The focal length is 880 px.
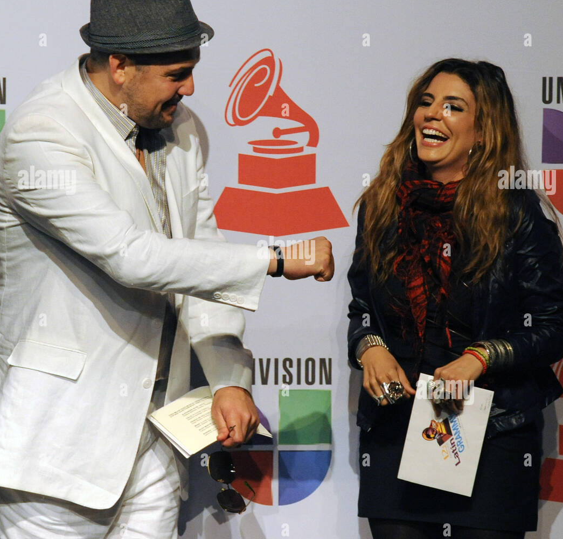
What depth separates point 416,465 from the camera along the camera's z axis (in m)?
2.59

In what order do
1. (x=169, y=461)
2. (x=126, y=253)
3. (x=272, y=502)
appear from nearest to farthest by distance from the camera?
(x=126, y=253), (x=169, y=461), (x=272, y=502)

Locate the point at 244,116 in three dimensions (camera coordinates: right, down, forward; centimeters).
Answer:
(-13, -55, 314)

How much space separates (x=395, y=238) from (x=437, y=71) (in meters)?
0.55

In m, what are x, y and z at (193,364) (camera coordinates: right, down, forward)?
(-0.33, 0.35, 3.25)

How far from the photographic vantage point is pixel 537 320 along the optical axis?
2583 millimetres

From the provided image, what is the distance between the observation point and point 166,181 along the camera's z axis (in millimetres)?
2650

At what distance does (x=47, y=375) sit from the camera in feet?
7.85

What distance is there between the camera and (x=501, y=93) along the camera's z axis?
8.84 feet

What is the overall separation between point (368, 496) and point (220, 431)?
0.54 metres

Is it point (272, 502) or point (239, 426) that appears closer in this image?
point (239, 426)

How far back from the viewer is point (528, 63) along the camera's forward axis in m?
3.15

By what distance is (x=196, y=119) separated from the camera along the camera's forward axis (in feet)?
10.3

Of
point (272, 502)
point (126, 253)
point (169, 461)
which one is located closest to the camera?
point (126, 253)

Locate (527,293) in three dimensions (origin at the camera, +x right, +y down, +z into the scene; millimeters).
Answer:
(728, 70, 2605)

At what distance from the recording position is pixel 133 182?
247cm

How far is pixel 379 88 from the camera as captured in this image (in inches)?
124

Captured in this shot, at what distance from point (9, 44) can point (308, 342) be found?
1487 millimetres

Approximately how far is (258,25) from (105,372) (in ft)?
4.55

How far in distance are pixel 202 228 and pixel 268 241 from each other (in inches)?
16.1

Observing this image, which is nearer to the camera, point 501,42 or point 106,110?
point 106,110

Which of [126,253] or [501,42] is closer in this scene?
[126,253]

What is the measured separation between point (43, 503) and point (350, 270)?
1184 mm
